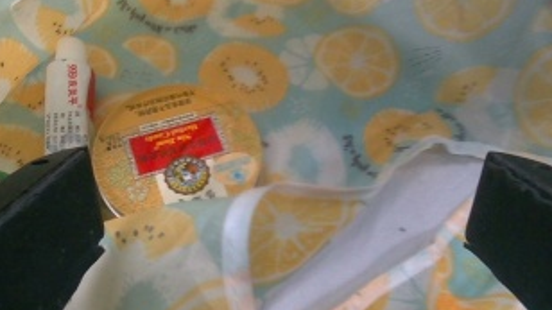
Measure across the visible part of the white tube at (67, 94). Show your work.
Physical size ≈ 1.8 cm
Edges: (45, 94), (88, 94)
Size in pixels = 88 - 45 = 43 px
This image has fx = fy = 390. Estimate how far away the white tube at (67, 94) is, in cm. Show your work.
Distance = focal length · physical size / size in pixels = 390 · 1.8 / 43 = 16.3 cm
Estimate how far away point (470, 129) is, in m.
0.21
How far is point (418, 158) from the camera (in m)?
0.20
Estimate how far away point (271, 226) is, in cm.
16.1
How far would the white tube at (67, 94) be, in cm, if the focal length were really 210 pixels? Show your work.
Distance = focal length · physical size / size in pixels = 210 · 1.8 / 43 = 8.8 cm
